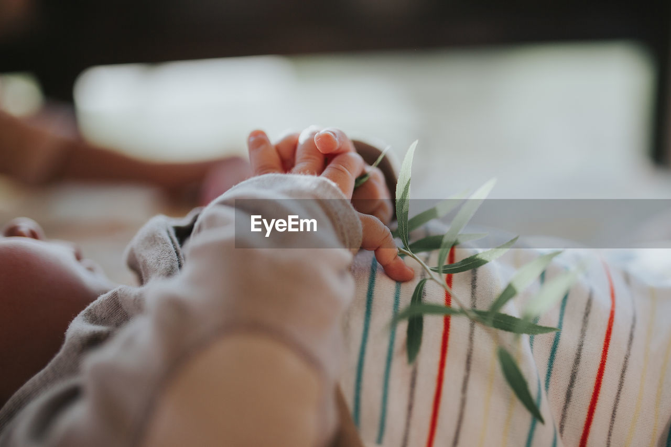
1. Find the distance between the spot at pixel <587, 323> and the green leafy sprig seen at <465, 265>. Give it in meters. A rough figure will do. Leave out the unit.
0.08
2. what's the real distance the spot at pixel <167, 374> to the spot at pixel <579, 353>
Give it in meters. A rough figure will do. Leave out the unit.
0.20
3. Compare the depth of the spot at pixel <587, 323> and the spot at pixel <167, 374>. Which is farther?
spot at pixel <587, 323>
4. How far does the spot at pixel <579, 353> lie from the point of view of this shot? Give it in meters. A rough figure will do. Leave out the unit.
0.26
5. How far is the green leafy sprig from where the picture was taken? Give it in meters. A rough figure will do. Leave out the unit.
0.25
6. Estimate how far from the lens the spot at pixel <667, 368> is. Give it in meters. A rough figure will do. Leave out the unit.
0.28
